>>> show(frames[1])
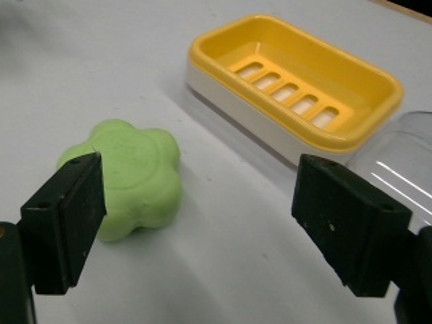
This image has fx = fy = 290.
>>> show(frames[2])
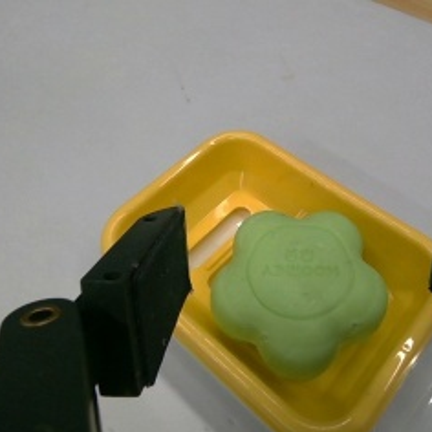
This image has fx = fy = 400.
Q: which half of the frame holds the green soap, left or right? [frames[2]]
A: right
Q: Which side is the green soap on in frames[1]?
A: left
